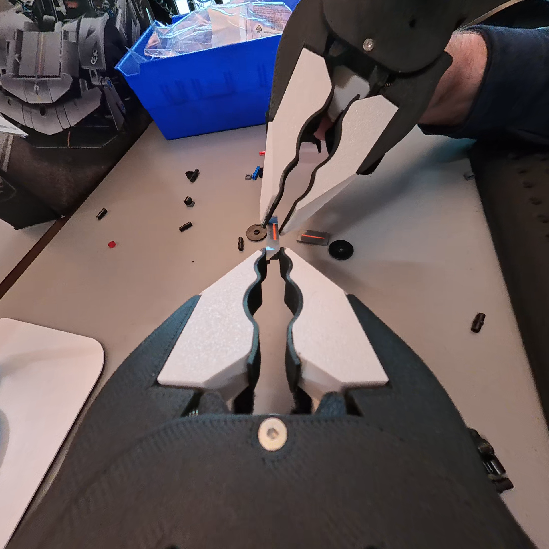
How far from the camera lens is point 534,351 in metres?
0.160

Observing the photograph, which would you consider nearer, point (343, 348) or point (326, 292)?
point (343, 348)

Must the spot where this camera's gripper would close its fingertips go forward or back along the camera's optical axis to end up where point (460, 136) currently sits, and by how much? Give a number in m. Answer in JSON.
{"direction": "forward", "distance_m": 0.087}

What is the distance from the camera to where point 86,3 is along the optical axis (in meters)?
0.307

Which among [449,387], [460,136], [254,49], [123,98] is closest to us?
[449,387]

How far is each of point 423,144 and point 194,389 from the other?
372 mm

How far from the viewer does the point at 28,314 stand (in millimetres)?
245

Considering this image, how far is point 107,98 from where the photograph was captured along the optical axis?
1.154 feet

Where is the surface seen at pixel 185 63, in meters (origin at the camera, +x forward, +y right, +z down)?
(0.298, -0.115, -0.273)

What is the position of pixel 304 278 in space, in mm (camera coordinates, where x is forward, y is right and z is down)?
(104, 14, 2)

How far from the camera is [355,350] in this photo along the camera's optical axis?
0.072 metres

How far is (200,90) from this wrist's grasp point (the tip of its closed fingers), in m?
0.319

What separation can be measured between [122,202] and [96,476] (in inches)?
14.16

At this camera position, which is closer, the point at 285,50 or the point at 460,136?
the point at 285,50

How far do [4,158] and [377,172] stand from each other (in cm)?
42.8

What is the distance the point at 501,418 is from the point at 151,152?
513mm

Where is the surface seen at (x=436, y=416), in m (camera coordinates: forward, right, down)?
(0.056, 0.039, 0.034)

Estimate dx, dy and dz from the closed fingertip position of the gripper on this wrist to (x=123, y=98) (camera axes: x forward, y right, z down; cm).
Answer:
(22.5, -24.7, -27.3)

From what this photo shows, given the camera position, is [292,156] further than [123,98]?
No

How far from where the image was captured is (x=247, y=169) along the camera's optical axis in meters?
0.321

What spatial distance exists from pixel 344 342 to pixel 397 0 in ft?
0.567

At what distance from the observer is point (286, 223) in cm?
16.2

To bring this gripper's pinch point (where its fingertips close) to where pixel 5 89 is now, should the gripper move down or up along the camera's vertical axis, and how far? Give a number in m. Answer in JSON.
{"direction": "up", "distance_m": 0.185}

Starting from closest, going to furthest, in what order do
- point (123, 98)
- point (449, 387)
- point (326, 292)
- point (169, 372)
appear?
point (169, 372) < point (326, 292) < point (449, 387) < point (123, 98)

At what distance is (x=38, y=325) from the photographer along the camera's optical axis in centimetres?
23.1

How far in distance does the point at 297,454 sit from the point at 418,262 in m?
0.216

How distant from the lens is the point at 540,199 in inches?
8.06
